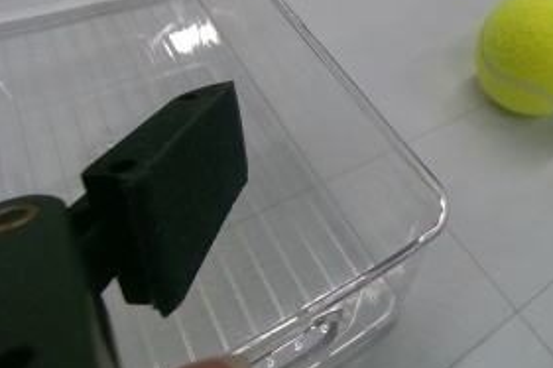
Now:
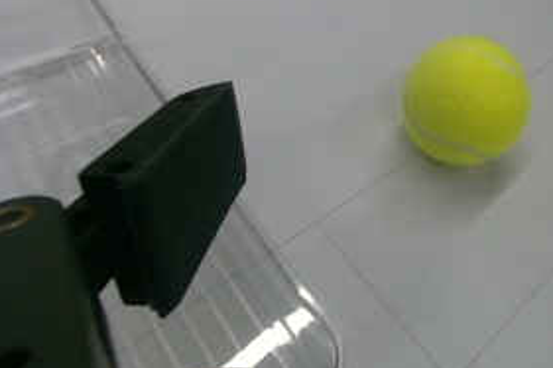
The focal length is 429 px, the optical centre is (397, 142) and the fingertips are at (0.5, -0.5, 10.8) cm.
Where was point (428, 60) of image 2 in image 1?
[508, 3]
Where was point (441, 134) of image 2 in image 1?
[517, 75]
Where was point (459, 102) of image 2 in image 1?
[539, 41]
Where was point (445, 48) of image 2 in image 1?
out of view
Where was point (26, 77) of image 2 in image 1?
[105, 10]
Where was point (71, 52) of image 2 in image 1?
out of view
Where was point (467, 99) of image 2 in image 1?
[547, 38]
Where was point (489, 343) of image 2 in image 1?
out of view
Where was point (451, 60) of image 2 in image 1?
[533, 1]
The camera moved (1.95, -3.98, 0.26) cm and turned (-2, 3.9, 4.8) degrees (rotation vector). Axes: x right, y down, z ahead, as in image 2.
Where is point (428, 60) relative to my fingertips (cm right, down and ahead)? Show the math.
In image 1: (508, 3)
Lens distortion: small
Without the rotation = (508, 3) rotated by (2, -3.9, -4.8) degrees = (466, -19)
Shift in y = -19 − 60 = -79 px
Pixels from centre = -19 − 142 = -161 px
Depth = (focal length × move down − pixels from centre × move ahead) / shift = (429 × (-3.98) − (-161) × 0.26) / (-79) = (-1707.42 − (-41.86)) / (-79) = -1665.56 / (-79) = 21.1 cm
Right of the camera = (x − centre x) × depth / focal length = (428 − 397) × 21.1 / 429 = 1.5 cm
Down from the camera = (y − centre y) × depth / focal length = (60 − 142) × 21.1 / 429 = -4.0 cm
From the fingertips = (right, down, depth) − fingertips = (1.5, -4.0, 21.1) − (0.5, -0.5, 10.8) = (1.0, -3.5, 10.3) cm
Would closing now pinch that exact spot? no
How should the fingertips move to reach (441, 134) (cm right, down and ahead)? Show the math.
In image 1: (517, 75)
Lens distortion: small
Without the rotation = (517, 75) rotated by (2, -3.9, -4.8) degrees = (480, 52)
Shift in y = 52 − 134 = -82 px
Pixels from centre = 52 − 142 = -90 px
Depth = (focal length × move down − pixels from centre × move ahead) / shift = (429 × (-3.98) − (-90) × 0.26) / (-82) = (-1707.42 − (-23.4)) / (-82) = -1684.02 / (-82) = 20.5 cm
Right of the camera = (x − centre x) × depth / focal length = (441 − 397) × 20.5 / 429 = 2.1 cm
Down from the camera = (y − centre y) × depth / focal length = (134 − 142) × 20.5 / 429 = -0.4 cm
From the fingertips = (right, down, depth) − fingertips = (2.1, -0.4, 20.5) − (0.5, -0.5, 10.8) = (1.6, 0.1, 9.7) cm
Would closing now pinch that exact spot? no
